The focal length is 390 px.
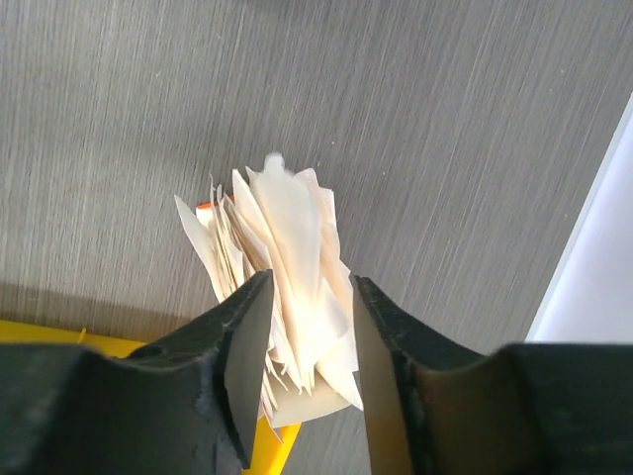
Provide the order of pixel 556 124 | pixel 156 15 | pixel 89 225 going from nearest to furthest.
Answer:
pixel 156 15 → pixel 89 225 → pixel 556 124

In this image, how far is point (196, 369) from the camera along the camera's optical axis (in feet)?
0.204

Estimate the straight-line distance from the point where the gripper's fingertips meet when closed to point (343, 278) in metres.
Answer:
0.078

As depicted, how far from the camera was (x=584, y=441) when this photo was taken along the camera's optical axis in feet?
0.098

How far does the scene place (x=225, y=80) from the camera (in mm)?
294

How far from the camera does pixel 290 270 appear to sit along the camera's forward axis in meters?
0.223

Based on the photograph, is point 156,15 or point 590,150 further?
point 590,150

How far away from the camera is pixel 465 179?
38.8cm

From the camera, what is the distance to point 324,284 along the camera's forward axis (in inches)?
8.73

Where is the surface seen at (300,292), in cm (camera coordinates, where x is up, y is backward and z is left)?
(-3.1, -22.1, 1.0)

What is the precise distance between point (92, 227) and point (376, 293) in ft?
0.854

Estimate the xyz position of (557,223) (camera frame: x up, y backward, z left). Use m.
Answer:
(0.016, -0.445, -0.278)

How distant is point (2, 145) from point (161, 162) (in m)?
0.102

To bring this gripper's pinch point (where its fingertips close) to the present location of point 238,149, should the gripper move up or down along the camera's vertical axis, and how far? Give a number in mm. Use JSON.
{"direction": "up", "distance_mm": 88}

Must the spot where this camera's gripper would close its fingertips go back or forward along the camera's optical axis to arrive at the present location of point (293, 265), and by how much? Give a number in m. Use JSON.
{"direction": "forward", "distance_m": 0.073}

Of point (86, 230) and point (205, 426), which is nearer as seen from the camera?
point (205, 426)

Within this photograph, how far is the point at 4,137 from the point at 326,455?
429mm

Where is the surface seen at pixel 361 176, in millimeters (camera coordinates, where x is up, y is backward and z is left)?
(55, -353, -39)

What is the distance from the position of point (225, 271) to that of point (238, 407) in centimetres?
14.5

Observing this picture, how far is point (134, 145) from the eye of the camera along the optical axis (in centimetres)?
28.8

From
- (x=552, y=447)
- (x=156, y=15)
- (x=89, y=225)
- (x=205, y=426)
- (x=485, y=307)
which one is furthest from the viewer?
(x=485, y=307)

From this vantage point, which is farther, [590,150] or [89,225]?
[590,150]

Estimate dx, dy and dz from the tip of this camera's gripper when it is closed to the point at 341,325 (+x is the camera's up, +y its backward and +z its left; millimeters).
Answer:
(-32, -69, -16)

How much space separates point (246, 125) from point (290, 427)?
0.843 feet

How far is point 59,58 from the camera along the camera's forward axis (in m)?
0.259

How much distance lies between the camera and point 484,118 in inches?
14.74

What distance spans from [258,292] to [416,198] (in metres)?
0.286
